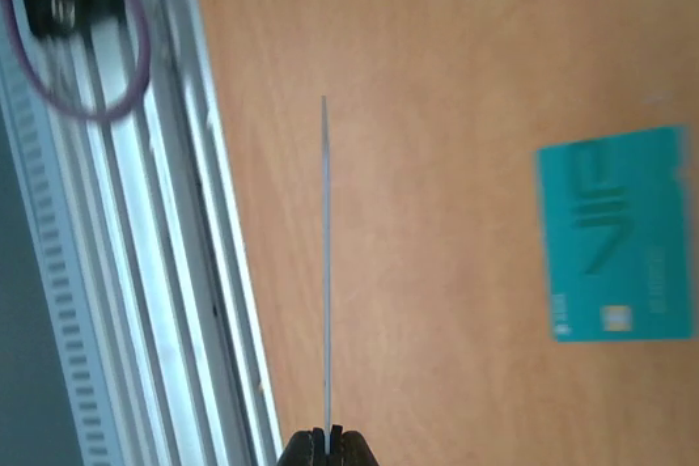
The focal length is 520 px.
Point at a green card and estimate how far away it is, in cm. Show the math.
Position in the image: (615, 234)
Opposite edges: (609, 137), (624, 341)
Size in pixels = √((624 - 609)² + (341 - 137)²) = 205 px
Real size ≈ 8.4 cm
Distance from the camera = focal length × real size / size in pixels = 520 × 8.4 / 205 = 21.3 cm
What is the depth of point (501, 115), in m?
0.221
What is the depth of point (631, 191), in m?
0.205
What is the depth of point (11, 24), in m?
0.318
